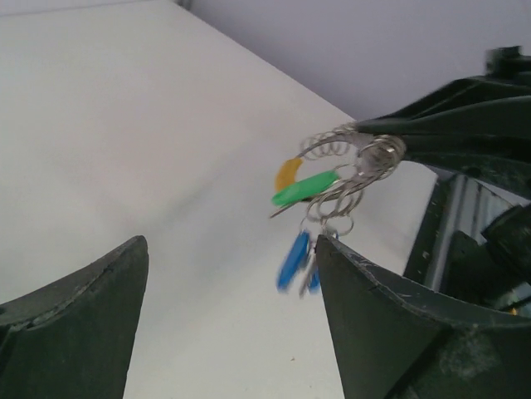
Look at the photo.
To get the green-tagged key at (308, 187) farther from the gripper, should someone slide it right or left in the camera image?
right

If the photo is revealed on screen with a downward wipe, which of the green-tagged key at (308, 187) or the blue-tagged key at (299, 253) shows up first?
the green-tagged key

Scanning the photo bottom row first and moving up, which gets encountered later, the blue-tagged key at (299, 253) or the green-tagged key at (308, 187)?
the green-tagged key

